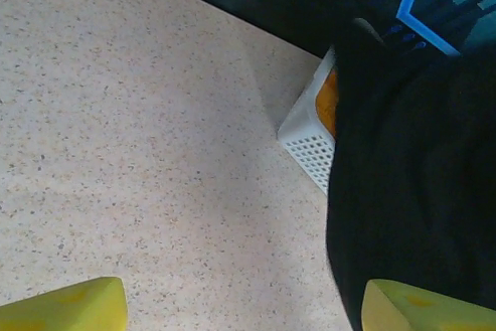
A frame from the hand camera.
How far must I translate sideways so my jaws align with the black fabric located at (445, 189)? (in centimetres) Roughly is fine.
Right: 15 cm
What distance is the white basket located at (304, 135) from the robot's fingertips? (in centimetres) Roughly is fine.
42 cm
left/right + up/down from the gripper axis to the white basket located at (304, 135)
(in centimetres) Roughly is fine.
Right: 7 cm and down: 13 cm
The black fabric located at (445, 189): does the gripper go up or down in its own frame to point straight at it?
Down
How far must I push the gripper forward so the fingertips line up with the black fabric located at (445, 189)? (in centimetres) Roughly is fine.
19 cm
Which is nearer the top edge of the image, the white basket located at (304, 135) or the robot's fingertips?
The white basket located at (304, 135)
